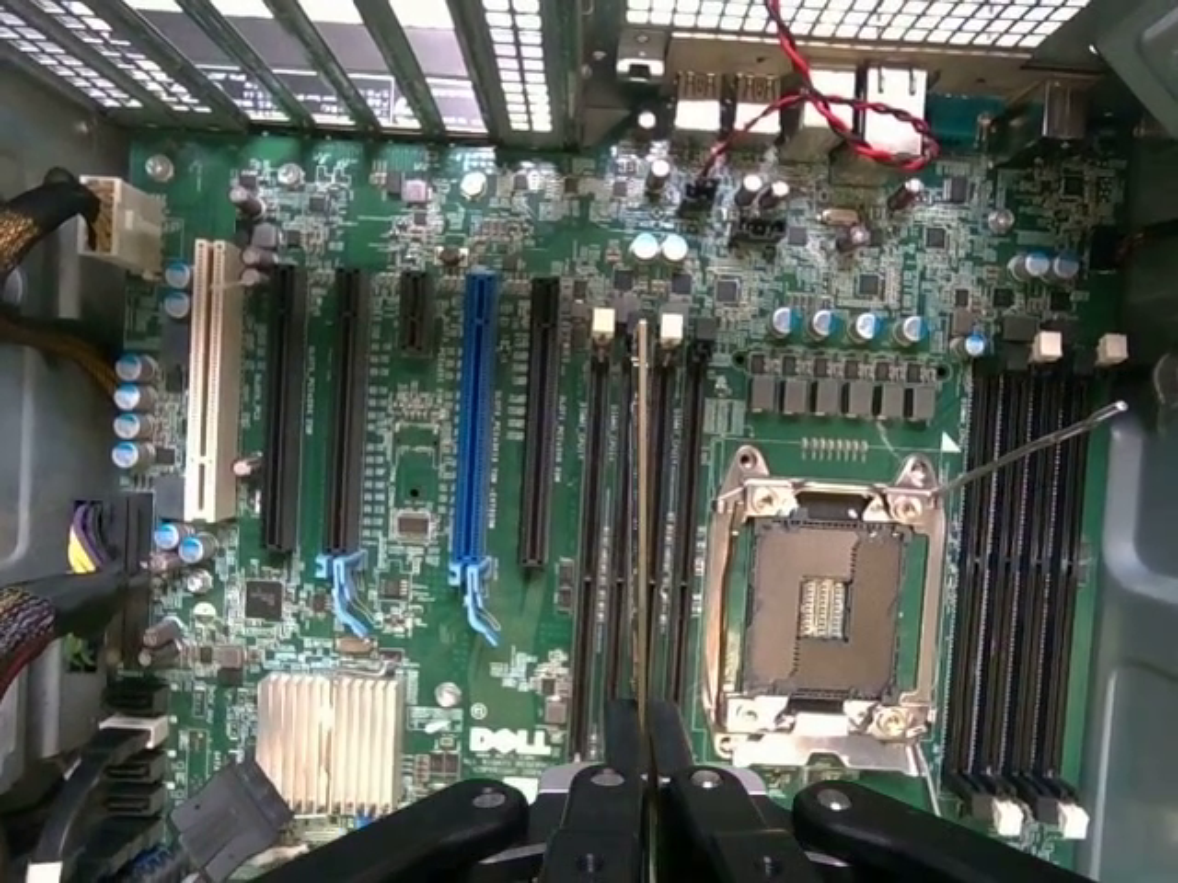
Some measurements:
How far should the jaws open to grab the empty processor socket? 1.9 inches
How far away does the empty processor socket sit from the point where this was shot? 9.4 inches
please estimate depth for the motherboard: 9.4 inches
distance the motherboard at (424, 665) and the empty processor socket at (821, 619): 5.2 inches
